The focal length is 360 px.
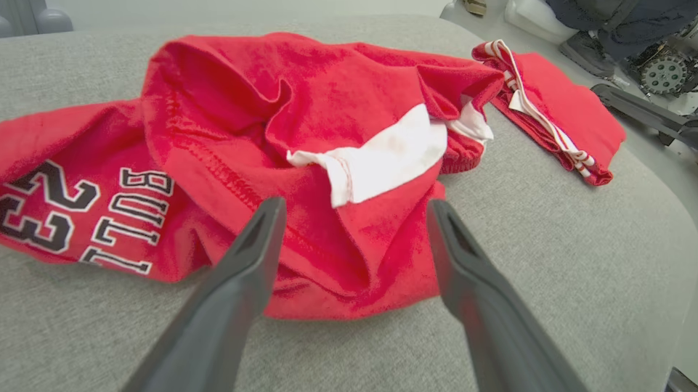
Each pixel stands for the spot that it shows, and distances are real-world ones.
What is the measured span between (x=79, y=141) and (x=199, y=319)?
117 mm

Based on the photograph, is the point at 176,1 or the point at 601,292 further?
the point at 176,1

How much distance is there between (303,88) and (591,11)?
1820 millimetres

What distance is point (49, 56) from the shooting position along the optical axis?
0.234m

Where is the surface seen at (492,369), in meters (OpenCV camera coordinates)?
(0.026, 0.032, 0.065)

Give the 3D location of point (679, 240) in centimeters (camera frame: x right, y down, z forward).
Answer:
(34.3, 4.7, 36.0)

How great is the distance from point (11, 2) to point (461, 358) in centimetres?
64.5

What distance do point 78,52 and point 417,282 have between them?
28.1 centimetres

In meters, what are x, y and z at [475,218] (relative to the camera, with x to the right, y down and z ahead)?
(0.090, 0.016, 0.254)

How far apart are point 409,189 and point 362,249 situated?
0.147 ft

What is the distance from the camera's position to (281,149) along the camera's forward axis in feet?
0.486

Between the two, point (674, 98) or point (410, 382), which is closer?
point (410, 382)

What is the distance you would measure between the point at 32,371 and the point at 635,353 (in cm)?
34.2

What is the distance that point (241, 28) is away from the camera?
34.3 centimetres

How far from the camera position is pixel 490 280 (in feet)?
0.251

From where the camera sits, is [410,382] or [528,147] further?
[528,147]

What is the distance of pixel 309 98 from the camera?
17.9 centimetres

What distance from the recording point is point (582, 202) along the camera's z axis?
0.323 m

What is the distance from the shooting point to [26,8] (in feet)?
1.443

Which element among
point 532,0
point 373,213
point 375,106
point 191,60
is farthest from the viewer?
point 532,0

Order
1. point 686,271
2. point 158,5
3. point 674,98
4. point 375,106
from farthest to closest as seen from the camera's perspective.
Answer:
point 674,98
point 158,5
point 686,271
point 375,106

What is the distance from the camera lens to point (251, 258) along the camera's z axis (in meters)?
0.079

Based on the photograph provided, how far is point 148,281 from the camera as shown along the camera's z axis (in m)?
0.157
